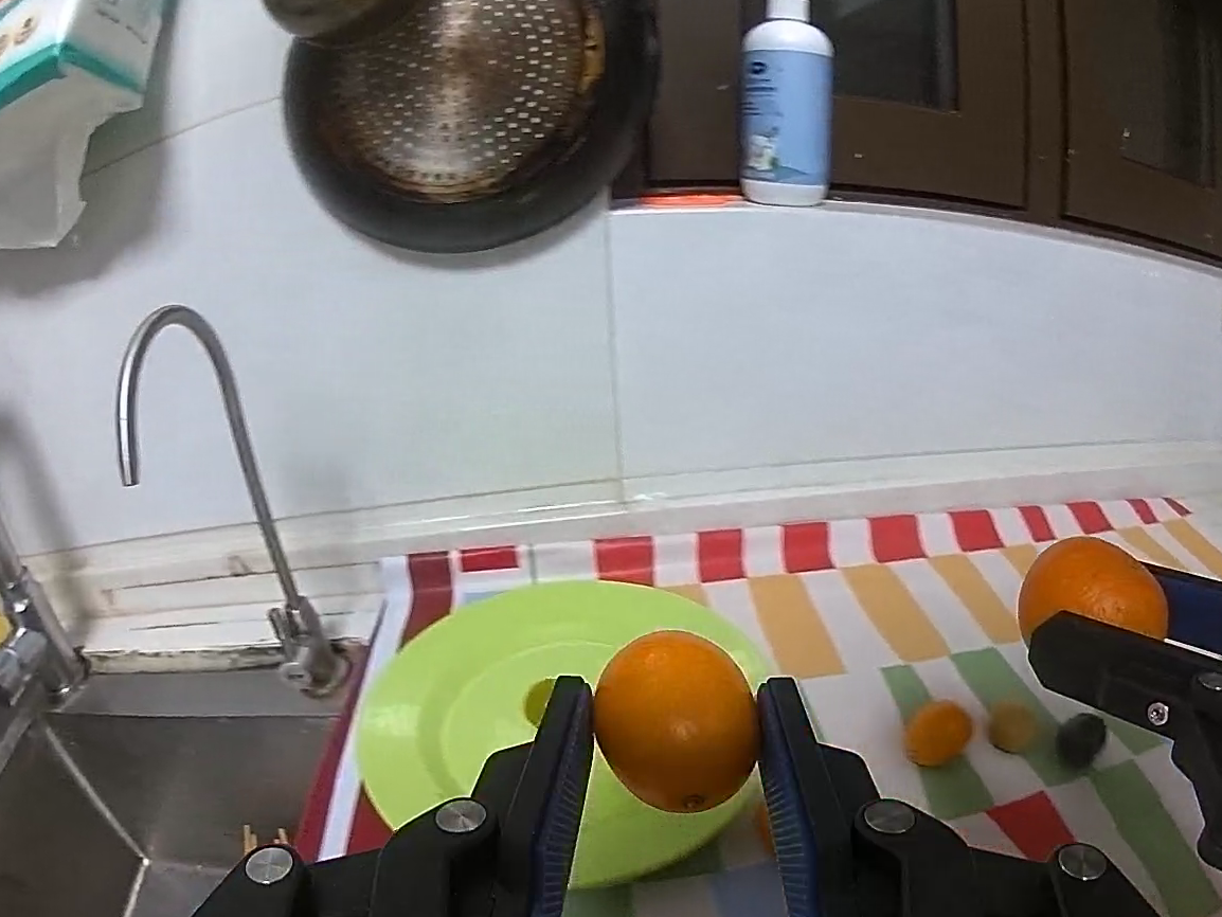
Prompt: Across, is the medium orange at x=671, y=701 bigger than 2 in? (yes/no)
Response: No.

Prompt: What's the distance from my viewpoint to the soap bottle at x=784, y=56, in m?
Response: 0.333 m.

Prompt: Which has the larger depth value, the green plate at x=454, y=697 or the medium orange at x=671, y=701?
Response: The green plate.

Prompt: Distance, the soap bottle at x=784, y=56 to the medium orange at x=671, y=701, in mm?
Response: 406 mm.

